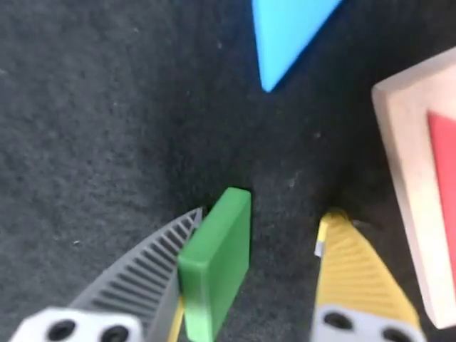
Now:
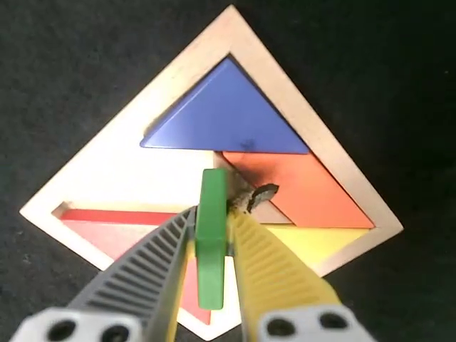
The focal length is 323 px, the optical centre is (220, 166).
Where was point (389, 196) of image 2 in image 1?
out of view
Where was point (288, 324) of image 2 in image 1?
on the gripper
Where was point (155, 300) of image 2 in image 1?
on the gripper
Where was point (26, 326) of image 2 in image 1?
on the gripper
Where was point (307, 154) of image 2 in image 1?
out of view
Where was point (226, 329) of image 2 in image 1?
out of view
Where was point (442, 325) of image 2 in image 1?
out of view
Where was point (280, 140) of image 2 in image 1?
out of view
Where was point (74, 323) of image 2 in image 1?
on the gripper
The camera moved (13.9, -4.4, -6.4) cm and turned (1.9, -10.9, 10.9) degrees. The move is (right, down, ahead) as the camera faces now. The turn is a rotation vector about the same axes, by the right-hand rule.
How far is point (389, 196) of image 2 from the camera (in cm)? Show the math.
Match in image 1: out of view, so can't triangulate
Estimated depth ≈ 13.8 cm
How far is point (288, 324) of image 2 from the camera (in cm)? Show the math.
Match in image 1: it moves with the camera, so can't triangulate
Estimated depth ≈ 7.3 cm
